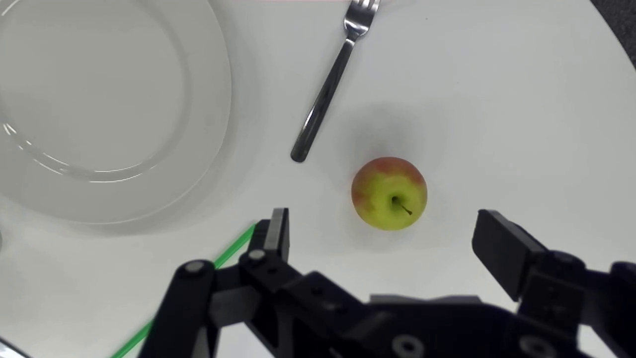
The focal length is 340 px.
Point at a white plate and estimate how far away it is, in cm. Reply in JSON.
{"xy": [116, 81], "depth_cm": 30.5}
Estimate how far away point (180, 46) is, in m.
0.299
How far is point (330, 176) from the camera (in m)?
0.347
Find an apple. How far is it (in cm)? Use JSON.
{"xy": [389, 193], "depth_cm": 29.0}
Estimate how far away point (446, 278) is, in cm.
38.6
